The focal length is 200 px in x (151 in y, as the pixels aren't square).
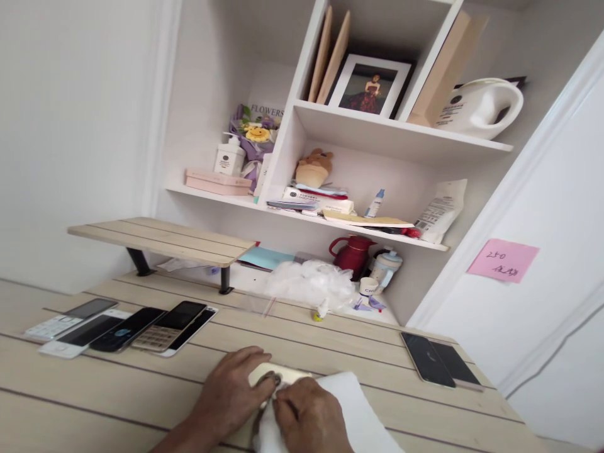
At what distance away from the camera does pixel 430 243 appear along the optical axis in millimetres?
545

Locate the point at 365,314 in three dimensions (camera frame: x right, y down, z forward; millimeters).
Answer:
(211, 384, 653)

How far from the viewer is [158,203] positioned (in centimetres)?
60.7

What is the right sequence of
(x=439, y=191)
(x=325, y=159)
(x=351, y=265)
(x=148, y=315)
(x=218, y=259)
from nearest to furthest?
(x=218, y=259)
(x=148, y=315)
(x=439, y=191)
(x=325, y=159)
(x=351, y=265)

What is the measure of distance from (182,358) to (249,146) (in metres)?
0.790

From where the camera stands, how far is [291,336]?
491mm

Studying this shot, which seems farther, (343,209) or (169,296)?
(343,209)

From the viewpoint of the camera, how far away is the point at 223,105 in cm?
66.7

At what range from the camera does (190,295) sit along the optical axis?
0.569 meters

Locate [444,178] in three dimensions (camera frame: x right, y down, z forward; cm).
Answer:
(52.8, -23.6, 69.9)

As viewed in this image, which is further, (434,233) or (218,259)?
(434,233)

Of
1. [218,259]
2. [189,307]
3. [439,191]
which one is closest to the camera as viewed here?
[218,259]

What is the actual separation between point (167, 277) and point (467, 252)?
879mm

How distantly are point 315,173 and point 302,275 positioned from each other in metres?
0.499

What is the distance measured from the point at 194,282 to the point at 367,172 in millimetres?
832

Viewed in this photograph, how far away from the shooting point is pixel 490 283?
0.544 metres

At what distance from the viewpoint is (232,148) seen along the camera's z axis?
0.719 metres

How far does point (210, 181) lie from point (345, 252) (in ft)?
2.018

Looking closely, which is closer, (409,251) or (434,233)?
(434,233)

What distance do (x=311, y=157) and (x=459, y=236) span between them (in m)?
0.605

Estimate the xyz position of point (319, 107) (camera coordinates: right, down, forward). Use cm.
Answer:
(4.2, -38.2, 46.9)

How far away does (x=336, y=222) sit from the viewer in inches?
22.41

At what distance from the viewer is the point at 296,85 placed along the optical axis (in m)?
0.456
